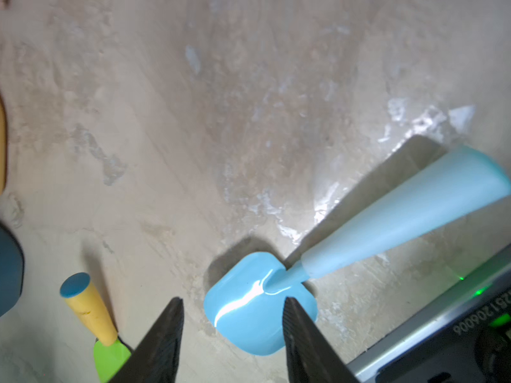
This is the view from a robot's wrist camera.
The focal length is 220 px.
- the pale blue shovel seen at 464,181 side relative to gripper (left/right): right
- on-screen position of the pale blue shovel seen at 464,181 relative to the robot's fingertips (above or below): above
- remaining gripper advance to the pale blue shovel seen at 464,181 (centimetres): 2.1
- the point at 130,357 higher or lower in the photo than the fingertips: lower
